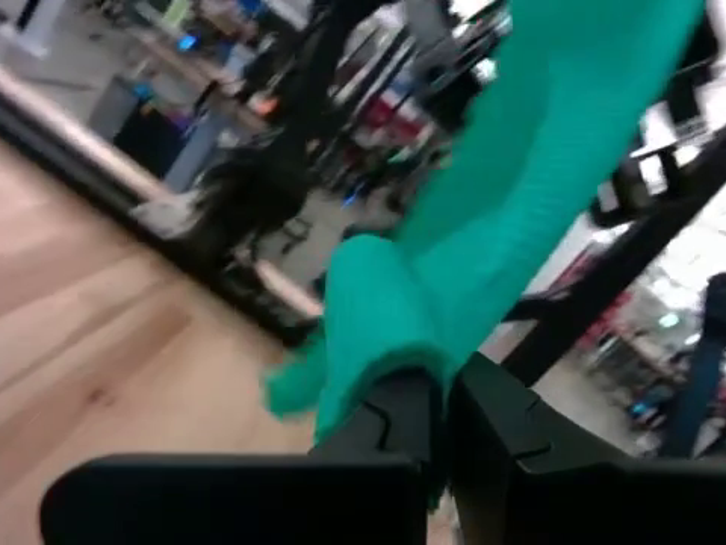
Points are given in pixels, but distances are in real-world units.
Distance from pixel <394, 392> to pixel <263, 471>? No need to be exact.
4 centimeters
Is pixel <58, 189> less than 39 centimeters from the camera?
No
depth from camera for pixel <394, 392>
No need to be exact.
8 centimeters
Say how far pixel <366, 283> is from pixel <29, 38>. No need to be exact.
388 centimeters
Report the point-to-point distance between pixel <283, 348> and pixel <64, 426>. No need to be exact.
27 centimeters
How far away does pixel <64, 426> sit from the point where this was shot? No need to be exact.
29 centimeters
